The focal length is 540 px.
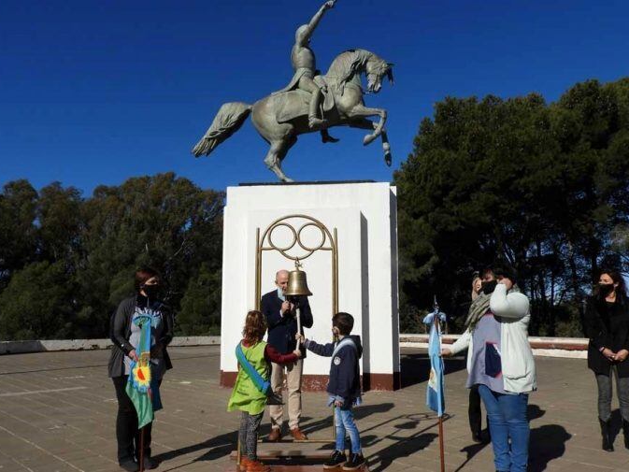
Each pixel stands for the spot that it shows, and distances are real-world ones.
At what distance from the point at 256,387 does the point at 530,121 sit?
20771mm

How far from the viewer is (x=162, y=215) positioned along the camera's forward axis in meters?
36.8

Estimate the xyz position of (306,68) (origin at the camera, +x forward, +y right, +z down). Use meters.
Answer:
(9.66, -0.15, -3.01)

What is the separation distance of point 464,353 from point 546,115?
10780 mm

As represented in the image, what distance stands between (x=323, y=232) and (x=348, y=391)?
15.3 feet

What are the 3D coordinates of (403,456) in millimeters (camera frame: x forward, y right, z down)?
(4718, 780, 1936)

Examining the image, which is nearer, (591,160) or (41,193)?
(591,160)

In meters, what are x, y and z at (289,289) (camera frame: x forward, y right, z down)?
(4.77, -0.22, 0.47)

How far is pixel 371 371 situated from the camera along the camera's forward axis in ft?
27.8

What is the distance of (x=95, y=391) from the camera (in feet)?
28.9

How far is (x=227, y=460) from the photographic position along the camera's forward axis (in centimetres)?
465

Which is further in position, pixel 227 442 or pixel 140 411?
pixel 227 442

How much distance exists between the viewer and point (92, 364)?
1337 cm

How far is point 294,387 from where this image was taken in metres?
5.43

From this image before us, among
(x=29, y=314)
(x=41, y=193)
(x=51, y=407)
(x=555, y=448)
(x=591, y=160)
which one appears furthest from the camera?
(x=41, y=193)

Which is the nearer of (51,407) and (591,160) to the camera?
(51,407)

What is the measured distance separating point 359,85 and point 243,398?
6847 millimetres

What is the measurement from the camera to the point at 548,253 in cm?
2330

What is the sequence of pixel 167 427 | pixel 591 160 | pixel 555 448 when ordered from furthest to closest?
1. pixel 591 160
2. pixel 167 427
3. pixel 555 448

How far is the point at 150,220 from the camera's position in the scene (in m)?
36.3

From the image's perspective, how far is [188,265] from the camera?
37.0m

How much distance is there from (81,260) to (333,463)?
121ft

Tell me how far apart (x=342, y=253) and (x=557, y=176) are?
47.2ft
